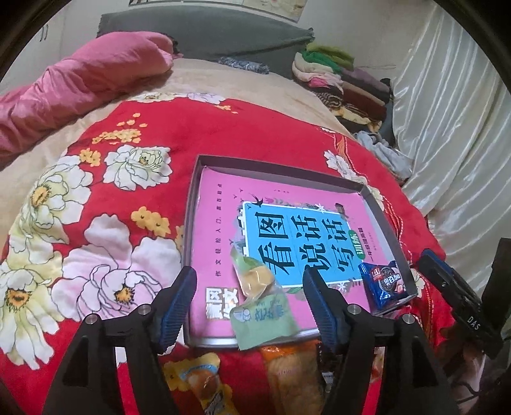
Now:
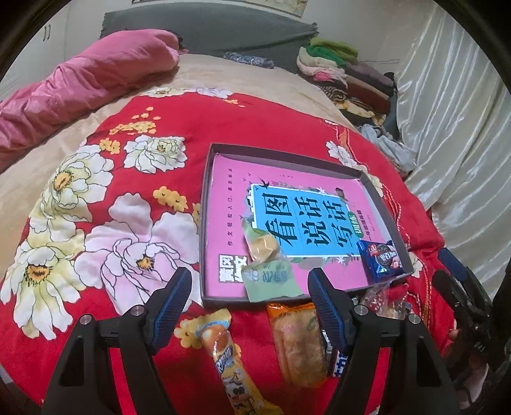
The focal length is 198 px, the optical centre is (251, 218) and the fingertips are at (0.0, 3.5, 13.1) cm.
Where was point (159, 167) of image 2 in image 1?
[139, 183]
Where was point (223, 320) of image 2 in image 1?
[211, 364]
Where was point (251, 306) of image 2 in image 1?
[242, 351]
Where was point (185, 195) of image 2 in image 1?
[168, 216]
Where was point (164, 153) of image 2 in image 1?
[146, 167]
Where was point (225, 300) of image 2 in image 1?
[212, 347]
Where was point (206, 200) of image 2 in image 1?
[191, 221]
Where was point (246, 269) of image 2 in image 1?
[236, 309]
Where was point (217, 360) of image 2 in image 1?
[205, 407]
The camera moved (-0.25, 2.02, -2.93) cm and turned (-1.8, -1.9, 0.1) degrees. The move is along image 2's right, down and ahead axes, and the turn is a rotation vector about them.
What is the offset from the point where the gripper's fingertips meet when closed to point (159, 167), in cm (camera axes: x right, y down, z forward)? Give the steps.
Match in image 1: (139, 183)
Lens distortion: too large to triangulate
Depth by eye ≈ 23.3 cm
Right of the camera ≈ -12.1 cm
Down from the camera ≈ -6.7 cm
Offset = (right, down, depth) − fingertips = (-12.1, -6.7, 23.3) − (0.0, 3.5, 13.1) = (-12.1, -10.2, 10.2) cm
Would the fingertips close on that exact spot? no
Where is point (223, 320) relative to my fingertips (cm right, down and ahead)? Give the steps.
Match in image 1: (211, 364)
Lens distortion: too large to triangulate
Depth by eye ≈ 15.0 cm
Right of the camera ≈ -2.4 cm
Down from the camera ≈ 8.6 cm
Offset = (right, down, depth) − fingertips = (-2.4, 8.6, 15.0) − (0.0, 3.5, 13.1) = (-2.4, 5.1, 1.9) cm
Would the fingertips close on that exact spot? no
